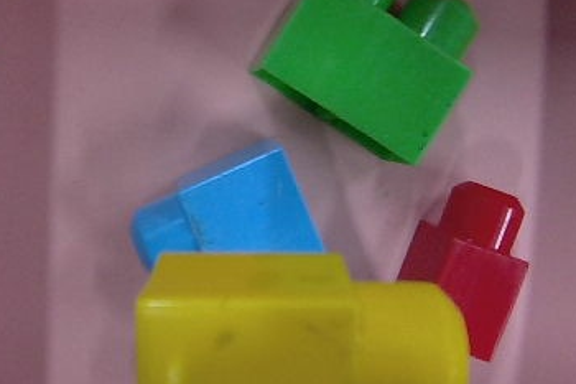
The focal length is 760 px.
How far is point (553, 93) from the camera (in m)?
0.298
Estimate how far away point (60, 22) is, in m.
0.272
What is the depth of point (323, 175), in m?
0.289
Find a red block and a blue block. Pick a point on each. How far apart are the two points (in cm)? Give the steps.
Red block: pixel (461, 252), depth ≈ 26.3 cm
Blue block: pixel (241, 203), depth ≈ 25.0 cm
Difference across the image ≈ 7.8 cm
Depth difference = 26.3 - 25.0 = 1.3 cm
Straight-line distance = √(difference across the image² + depth difference²) = √(7.8² + 1.3²) = 7.9 cm
